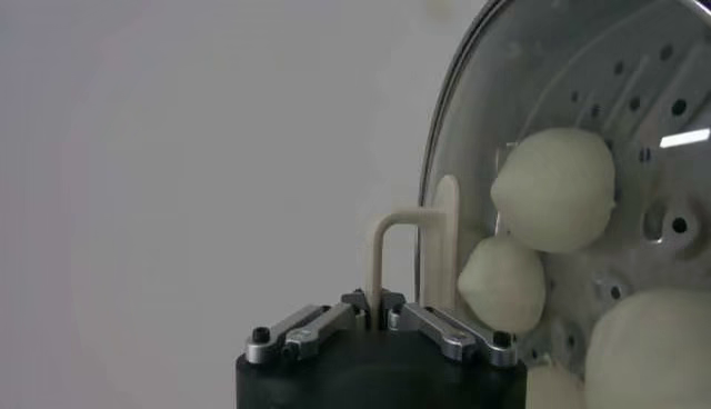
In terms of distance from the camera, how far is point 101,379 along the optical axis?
0.47m

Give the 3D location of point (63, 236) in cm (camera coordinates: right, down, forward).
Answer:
(-39.0, 4.0, 48.0)

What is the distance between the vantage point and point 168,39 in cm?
48.7

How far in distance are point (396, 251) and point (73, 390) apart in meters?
0.46

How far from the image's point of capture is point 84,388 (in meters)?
0.47

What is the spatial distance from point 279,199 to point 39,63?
36.6 cm

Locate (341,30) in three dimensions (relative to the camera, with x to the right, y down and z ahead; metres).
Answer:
(-0.021, -0.241, 0.501)

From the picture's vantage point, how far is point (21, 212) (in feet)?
1.57

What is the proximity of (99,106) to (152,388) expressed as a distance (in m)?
0.38

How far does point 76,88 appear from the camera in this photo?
1.591ft

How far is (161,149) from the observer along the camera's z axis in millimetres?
488

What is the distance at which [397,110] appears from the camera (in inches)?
19.94

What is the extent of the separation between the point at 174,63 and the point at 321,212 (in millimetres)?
281

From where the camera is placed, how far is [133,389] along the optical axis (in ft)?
1.56

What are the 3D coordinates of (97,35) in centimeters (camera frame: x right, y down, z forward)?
(-34.9, -22.9, 48.5)

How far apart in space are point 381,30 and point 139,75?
0.33 meters

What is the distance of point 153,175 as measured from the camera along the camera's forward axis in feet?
1.60

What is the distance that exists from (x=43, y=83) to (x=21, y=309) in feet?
0.98
